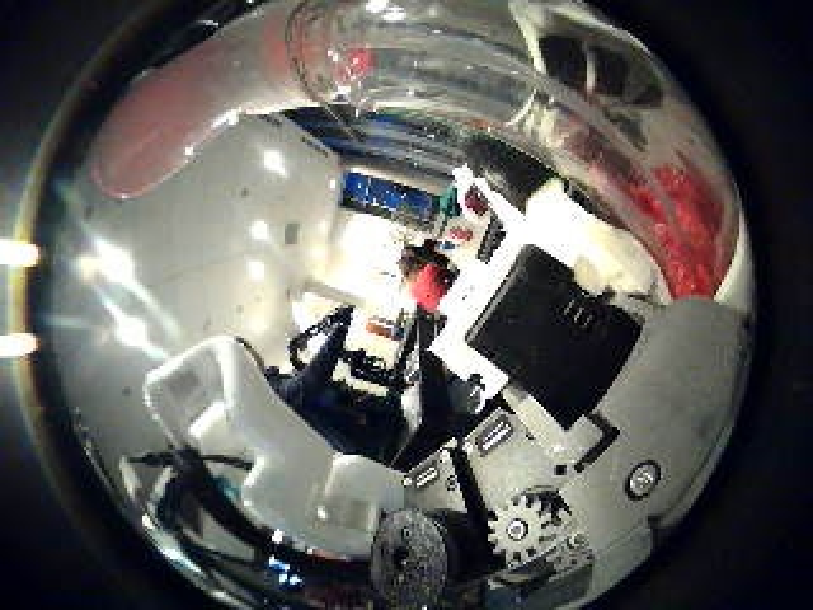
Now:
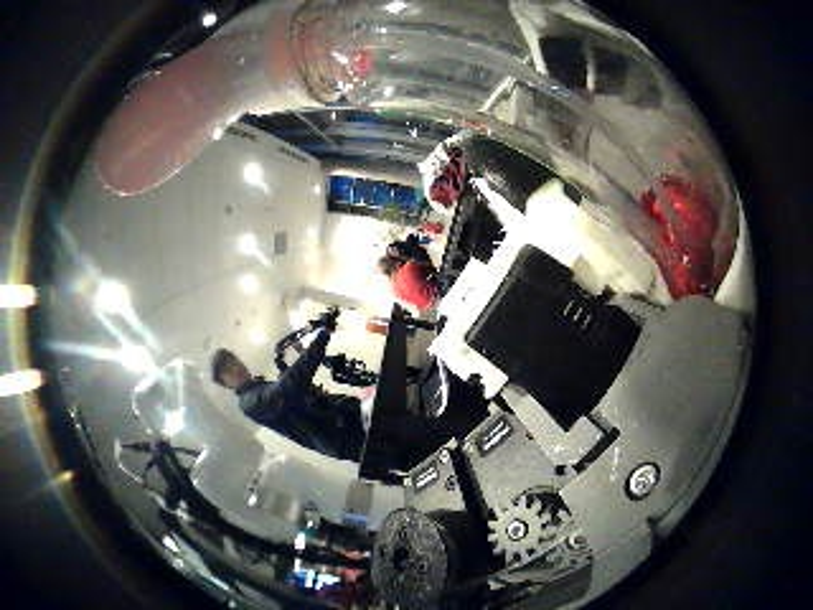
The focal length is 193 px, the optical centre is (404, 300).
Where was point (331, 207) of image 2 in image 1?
[344, 203]
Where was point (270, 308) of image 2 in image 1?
[274, 297]
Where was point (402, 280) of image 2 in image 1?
[421, 282]
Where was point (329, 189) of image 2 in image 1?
[344, 185]
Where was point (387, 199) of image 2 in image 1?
[400, 201]
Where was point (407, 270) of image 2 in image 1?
[427, 273]
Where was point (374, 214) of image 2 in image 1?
[386, 215]
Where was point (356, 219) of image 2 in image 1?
[368, 218]
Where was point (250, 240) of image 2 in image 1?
[262, 226]
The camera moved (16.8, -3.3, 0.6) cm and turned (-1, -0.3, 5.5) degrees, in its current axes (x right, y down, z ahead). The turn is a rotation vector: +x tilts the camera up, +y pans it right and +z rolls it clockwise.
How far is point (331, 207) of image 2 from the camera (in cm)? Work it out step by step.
In image 1: (344, 203)
Lens distortion: too large to triangulate
Depth ≈ 626.4 cm
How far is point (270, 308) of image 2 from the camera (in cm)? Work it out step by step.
In image 1: (274, 297)
Lens distortion: too large to triangulate
Depth ≈ 465.2 cm
